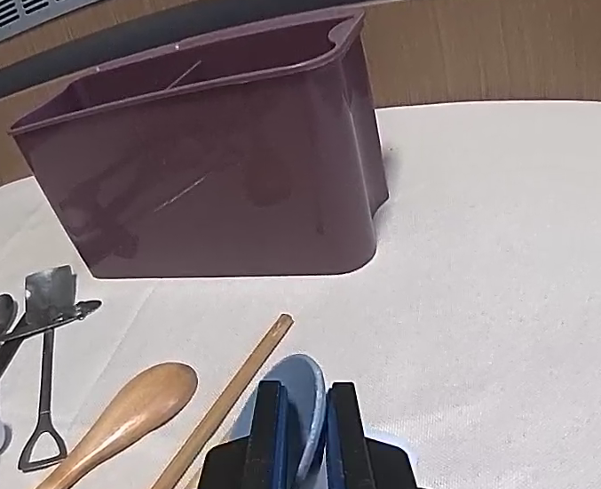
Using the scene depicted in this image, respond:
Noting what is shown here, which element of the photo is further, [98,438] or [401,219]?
[401,219]

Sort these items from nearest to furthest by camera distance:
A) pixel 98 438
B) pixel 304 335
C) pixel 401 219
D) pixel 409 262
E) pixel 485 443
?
pixel 485 443, pixel 98 438, pixel 304 335, pixel 409 262, pixel 401 219

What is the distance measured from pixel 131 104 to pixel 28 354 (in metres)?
0.148

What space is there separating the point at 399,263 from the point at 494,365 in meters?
0.079

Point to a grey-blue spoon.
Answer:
(301, 392)

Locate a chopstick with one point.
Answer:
(217, 411)

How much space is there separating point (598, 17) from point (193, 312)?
0.330m

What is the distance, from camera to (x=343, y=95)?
220 mm

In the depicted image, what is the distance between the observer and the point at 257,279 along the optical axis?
275mm

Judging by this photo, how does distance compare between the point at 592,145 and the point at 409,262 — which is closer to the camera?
the point at 409,262

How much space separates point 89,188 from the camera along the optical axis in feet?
0.883

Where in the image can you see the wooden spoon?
(94, 444)

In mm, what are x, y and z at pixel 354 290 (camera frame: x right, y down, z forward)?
(25, 21, 249)

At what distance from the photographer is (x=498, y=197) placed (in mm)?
281

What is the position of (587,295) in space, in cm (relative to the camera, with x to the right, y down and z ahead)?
(12.1, 2.1, 20.7)

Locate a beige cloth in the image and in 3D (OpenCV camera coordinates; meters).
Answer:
[573,322], at (0.109, 0.031, 0.198)

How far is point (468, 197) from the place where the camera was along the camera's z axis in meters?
0.288

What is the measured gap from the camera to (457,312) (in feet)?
0.724

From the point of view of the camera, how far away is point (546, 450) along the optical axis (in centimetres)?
15.7

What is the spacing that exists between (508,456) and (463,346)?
2.12 inches

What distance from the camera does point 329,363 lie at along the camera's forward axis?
0.215 m
